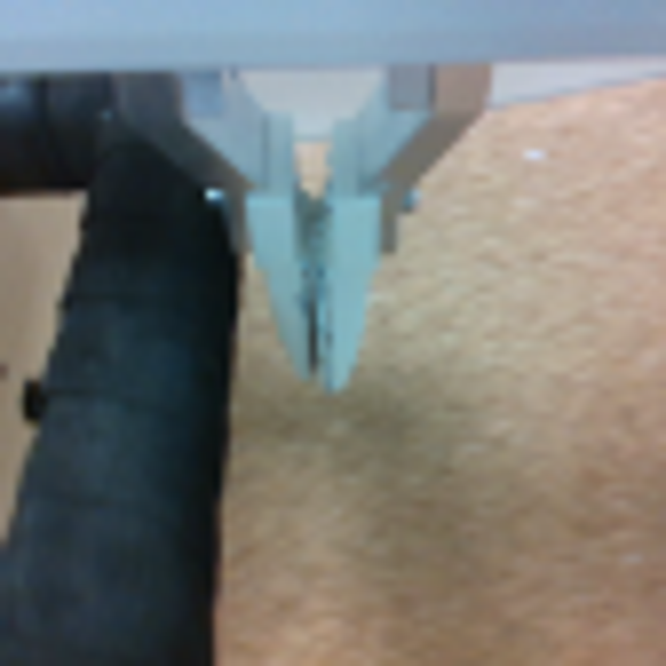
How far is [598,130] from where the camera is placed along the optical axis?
36.9 cm

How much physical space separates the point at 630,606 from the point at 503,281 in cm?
13.2

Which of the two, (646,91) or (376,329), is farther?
(646,91)

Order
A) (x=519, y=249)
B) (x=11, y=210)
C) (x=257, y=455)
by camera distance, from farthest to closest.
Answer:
(x=11, y=210), (x=519, y=249), (x=257, y=455)

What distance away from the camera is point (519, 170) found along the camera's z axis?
14.34 inches

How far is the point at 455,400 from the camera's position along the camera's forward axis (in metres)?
0.30

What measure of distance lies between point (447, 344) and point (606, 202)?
95 millimetres

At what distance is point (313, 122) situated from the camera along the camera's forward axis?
0.40m

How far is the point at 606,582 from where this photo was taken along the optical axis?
0.823 feet

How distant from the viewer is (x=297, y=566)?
268 mm

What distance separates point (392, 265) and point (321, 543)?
123mm

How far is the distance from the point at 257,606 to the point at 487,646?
71 millimetres

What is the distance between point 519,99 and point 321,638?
0.846 ft

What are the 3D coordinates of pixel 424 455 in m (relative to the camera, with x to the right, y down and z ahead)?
(0.029, 0.042, 0.286)

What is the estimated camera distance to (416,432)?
0.959ft

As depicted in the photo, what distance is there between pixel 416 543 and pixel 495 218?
0.15m

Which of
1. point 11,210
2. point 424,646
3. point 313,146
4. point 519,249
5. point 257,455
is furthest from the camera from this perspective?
point 11,210

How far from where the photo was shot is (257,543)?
27.5 centimetres

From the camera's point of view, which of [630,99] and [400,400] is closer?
[400,400]

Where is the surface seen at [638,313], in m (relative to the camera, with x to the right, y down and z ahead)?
(0.109, -0.008, 0.308)

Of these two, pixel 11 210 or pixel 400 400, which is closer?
pixel 400 400

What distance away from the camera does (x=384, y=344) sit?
0.32 m

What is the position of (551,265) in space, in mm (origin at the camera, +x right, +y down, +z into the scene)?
(83, -27, 329)
